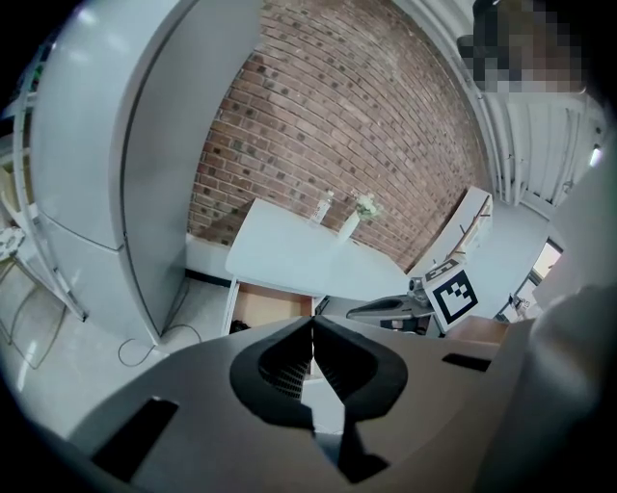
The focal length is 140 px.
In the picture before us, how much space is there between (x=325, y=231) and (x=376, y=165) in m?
0.545

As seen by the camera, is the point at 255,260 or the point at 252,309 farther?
the point at 252,309

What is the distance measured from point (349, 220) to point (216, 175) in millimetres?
784

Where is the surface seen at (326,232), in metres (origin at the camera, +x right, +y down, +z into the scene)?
(0.105, -0.083, 0.887)

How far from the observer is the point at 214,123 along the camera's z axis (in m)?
0.504

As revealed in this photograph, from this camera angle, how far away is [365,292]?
21.45 inches

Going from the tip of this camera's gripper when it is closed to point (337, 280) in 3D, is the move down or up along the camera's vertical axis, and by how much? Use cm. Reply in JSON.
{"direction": "down", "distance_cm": 7.2}

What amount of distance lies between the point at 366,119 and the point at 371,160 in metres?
0.243

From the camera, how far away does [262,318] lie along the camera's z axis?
49.5 centimetres

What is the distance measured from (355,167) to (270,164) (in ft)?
1.618

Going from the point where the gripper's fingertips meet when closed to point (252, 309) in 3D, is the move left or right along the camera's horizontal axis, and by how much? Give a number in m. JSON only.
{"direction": "left", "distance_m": 0.217}

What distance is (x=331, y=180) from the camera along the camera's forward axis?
81.3 cm

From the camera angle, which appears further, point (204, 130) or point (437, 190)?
point (437, 190)

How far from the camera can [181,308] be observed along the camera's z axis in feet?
2.293

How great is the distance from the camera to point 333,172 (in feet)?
2.589

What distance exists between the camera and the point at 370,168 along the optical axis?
2.679ft

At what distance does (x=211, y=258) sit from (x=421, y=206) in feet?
5.638

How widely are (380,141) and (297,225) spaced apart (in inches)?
28.77

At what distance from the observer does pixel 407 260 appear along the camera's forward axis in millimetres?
1453

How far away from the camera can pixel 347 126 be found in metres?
0.651

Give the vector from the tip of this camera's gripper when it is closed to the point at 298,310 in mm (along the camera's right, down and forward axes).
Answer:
(-54, 220, 475)

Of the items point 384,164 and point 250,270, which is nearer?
point 250,270

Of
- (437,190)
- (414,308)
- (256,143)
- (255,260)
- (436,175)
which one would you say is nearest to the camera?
(414,308)

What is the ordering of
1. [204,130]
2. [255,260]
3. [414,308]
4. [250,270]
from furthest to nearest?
[204,130]
[255,260]
[250,270]
[414,308]

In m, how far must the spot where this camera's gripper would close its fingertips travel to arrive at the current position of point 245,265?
0.282

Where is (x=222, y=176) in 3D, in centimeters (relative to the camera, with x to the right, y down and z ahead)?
(-45.9, -36.8, 66.1)

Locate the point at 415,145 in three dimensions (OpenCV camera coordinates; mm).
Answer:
(742, -705, 767)
